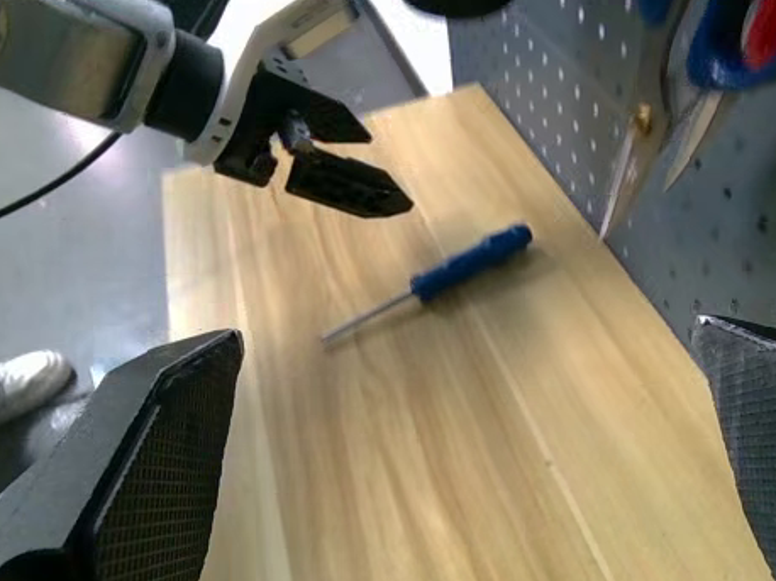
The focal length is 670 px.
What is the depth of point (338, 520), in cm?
33.6
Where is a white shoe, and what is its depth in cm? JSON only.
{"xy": [33, 378], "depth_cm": 120.4}
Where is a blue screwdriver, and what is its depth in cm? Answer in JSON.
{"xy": [495, 248], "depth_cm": 43.8}
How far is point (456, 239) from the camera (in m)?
0.47
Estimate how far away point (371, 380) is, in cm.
39.4
